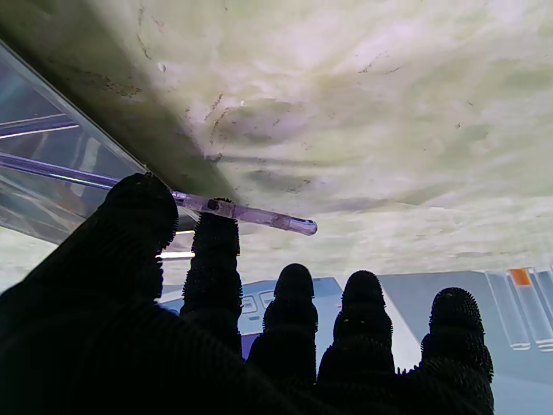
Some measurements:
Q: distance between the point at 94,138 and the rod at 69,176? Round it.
Around 1 inch

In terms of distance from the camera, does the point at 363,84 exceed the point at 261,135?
Nope

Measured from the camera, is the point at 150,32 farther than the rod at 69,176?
Nope

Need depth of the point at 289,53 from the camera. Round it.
Around 4 inches

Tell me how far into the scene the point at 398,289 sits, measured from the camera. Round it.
Around 20 inches

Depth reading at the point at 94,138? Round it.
Around 5 inches

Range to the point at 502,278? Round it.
Around 19 inches

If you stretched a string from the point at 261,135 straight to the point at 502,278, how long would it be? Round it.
Around 21 inches

